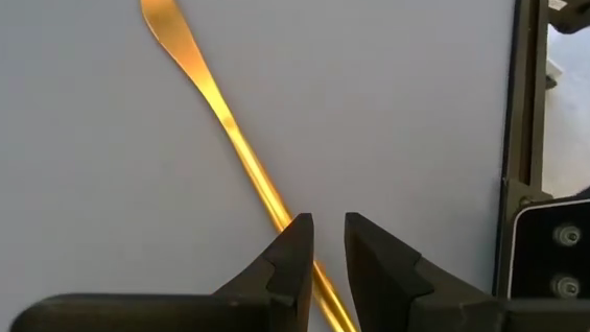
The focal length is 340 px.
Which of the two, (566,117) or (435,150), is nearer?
(435,150)

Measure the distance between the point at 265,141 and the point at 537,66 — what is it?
0.517 feet

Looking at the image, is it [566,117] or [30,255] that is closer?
[30,255]

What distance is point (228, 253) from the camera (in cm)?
12.3

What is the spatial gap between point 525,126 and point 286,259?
6.26 inches

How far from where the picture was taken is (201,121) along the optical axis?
0.449 feet

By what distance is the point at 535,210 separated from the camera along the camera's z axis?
0.131 m

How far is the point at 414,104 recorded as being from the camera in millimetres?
162

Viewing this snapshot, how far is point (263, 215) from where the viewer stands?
0.427 feet

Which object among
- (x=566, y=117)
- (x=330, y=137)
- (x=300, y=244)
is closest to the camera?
(x=300, y=244)

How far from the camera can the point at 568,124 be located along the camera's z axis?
1.217 metres

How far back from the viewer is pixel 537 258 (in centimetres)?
12.5

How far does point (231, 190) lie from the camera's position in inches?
5.14

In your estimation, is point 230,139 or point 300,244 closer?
point 300,244

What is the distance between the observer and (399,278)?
6.4 cm

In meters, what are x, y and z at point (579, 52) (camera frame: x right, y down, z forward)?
(1.148, -0.458, 1.355)

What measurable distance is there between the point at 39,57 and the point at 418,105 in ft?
0.534

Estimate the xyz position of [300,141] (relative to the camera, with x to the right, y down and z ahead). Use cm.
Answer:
(0.2, -1.0, 14.3)

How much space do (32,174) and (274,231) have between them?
0.288 feet

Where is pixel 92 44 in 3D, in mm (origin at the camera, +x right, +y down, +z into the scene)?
(-83, -50, 137)

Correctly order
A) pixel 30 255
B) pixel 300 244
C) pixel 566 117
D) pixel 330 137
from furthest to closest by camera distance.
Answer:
1. pixel 566 117
2. pixel 330 137
3. pixel 30 255
4. pixel 300 244

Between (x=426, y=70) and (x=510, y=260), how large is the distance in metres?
0.096

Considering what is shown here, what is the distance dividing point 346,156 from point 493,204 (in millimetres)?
73
